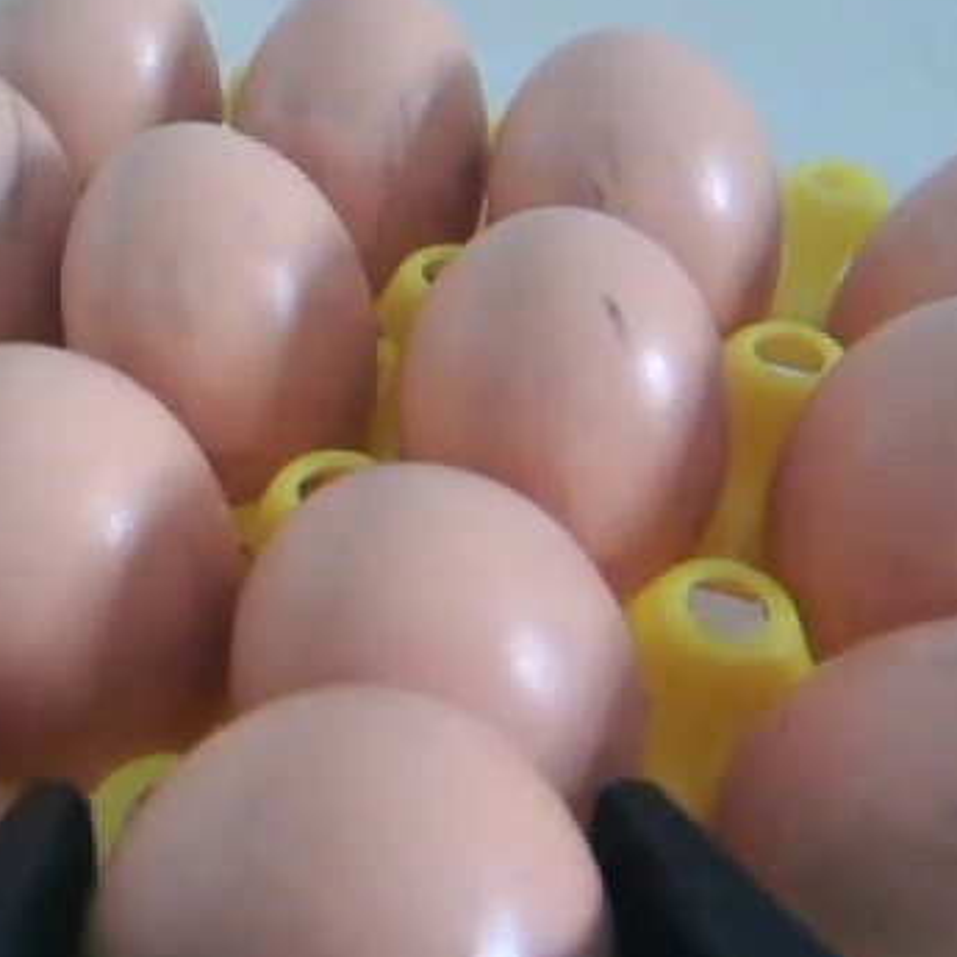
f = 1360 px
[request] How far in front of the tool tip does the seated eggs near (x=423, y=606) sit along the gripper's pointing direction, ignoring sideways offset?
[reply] 0.7 centimetres
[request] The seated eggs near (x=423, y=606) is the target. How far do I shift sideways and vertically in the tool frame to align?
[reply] 0.7 centimetres to the right, 2.3 centimetres up
